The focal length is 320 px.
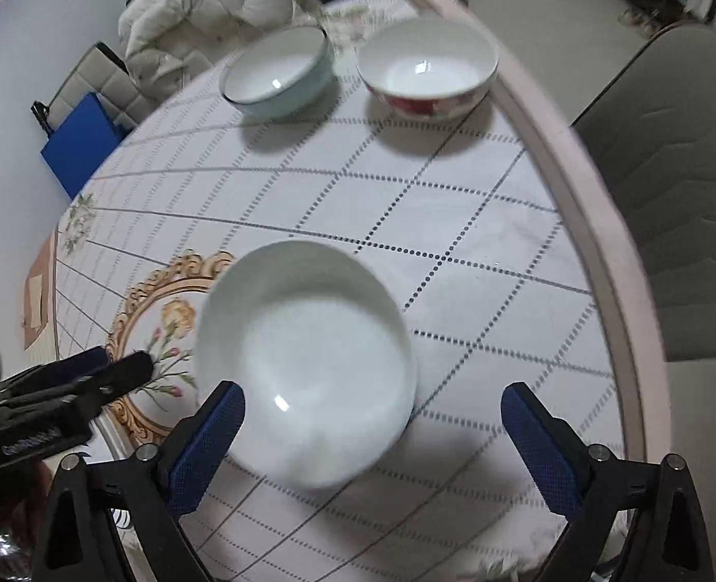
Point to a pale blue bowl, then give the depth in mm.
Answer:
(279,74), 280 mm

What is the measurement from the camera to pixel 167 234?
0.315 m

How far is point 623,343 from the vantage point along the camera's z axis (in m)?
0.177

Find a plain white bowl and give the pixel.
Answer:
[304,351]

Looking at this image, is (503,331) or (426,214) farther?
(426,214)

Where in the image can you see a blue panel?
(82, 150)

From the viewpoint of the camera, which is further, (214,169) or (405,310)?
(214,169)

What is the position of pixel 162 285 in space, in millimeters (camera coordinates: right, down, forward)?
(-219, -7, 307)

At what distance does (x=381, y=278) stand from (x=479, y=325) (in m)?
0.080

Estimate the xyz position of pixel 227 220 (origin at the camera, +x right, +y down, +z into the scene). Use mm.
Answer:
(-130, -69, 288)

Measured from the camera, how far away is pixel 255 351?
24.2 cm

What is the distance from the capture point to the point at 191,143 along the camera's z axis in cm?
32.5

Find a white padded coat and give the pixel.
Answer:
(210, 7)

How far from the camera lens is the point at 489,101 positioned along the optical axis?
0.228m

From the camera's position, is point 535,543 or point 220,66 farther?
point 220,66

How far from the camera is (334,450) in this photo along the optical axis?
0.723 feet

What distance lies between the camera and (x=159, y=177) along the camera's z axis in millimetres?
336

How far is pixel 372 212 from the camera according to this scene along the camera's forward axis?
246 millimetres

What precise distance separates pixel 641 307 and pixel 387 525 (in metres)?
0.273

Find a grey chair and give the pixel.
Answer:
(692, 176)

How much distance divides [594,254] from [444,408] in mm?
166

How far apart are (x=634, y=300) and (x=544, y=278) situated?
0.085 m
